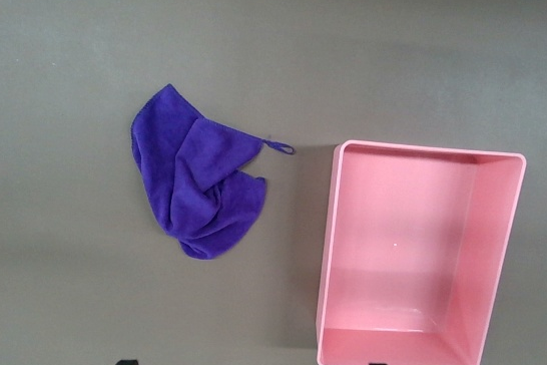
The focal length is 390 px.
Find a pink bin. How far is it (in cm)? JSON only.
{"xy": [419, 217], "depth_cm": 60.1}
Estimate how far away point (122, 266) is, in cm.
60.8
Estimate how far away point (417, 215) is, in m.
0.60
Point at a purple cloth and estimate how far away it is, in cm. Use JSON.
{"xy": [205, 203], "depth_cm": 55.5}
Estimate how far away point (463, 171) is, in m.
0.59
